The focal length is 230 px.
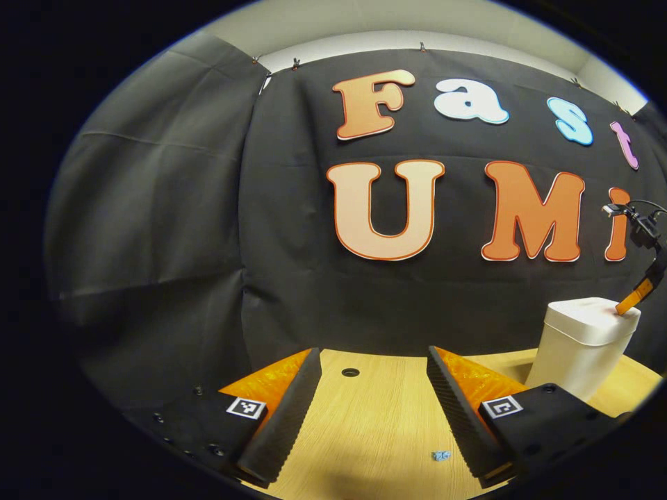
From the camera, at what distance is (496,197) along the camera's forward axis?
463 millimetres

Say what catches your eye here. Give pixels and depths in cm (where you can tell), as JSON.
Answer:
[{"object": "small blue crumpled paper", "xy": [442, 455]}, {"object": "wooden desk", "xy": [374, 417], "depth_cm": 34.3}, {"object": "white desktop bin", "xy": [580, 351]}]

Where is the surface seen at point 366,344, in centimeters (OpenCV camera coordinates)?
(9.3, 33.4, 63.3)

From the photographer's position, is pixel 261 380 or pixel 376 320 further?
pixel 376 320

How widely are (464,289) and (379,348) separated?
1.087 feet

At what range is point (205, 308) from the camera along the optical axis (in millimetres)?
506

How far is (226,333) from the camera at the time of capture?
54.2 centimetres

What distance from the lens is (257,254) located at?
24.96 inches

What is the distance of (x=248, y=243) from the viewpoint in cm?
63.2

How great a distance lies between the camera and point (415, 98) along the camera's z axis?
20.80 inches

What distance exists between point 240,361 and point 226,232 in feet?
1.416

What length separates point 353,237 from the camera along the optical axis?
61.8 cm

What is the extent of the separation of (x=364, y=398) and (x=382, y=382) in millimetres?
86

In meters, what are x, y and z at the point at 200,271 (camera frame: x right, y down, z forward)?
(-0.353, 0.060, 0.508)

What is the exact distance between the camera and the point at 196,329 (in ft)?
1.548

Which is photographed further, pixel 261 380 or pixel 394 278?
pixel 394 278

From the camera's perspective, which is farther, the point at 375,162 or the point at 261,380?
the point at 375,162

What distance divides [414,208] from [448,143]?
249mm
